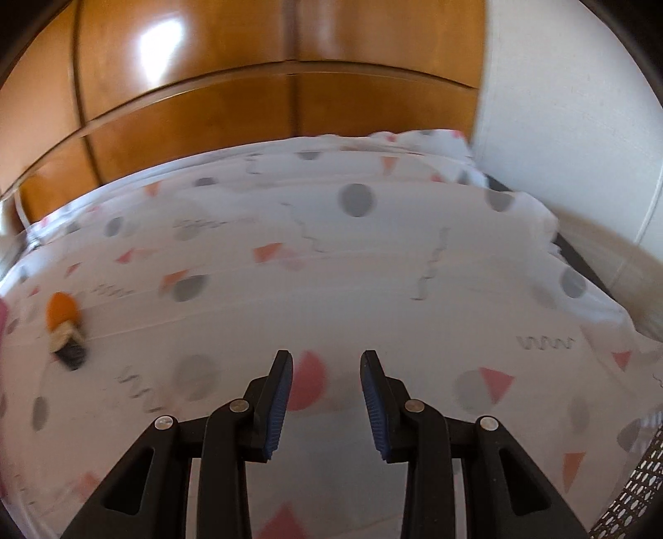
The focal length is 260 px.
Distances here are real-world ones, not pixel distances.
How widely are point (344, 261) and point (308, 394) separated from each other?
0.11 meters

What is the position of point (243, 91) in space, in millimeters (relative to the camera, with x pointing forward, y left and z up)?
(289, 125, 302)

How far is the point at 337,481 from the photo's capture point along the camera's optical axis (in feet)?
0.30

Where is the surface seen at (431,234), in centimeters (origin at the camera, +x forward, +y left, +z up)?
(20.4, -9.2, 4.7)

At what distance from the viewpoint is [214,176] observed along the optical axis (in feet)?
0.88

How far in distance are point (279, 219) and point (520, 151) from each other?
0.46 meters

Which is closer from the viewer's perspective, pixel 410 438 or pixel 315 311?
pixel 410 438

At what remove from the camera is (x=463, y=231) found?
0.20 metres

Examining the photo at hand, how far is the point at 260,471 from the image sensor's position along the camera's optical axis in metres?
0.09

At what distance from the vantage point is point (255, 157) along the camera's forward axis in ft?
0.88

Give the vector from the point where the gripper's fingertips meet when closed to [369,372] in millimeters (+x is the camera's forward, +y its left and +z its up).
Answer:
(-32, -17, 3)

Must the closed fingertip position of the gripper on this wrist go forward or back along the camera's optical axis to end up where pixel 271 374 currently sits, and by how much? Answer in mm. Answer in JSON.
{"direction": "back", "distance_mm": 36}

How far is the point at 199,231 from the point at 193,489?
0.732 ft

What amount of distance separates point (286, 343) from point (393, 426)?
0.09 meters

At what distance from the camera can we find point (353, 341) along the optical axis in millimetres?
147

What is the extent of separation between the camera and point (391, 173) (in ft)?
0.94

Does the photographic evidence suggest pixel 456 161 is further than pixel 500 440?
Yes

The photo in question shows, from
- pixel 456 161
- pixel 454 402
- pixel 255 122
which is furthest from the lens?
pixel 255 122

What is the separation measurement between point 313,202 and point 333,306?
0.11 meters

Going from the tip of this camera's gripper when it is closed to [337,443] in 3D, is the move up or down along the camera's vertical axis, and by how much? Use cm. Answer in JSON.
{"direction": "down", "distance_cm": 3.7}

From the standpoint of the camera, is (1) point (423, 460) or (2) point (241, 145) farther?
(2) point (241, 145)

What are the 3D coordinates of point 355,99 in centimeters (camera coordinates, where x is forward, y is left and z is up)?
(33.4, -5.0, 31.4)

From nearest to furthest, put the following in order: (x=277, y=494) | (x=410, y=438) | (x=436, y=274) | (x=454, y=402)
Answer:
(x=410, y=438) → (x=277, y=494) → (x=454, y=402) → (x=436, y=274)

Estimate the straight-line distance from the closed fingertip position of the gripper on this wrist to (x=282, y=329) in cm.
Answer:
3.8

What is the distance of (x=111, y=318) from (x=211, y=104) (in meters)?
0.34

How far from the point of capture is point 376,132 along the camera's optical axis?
38.4 cm

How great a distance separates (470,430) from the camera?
64 mm
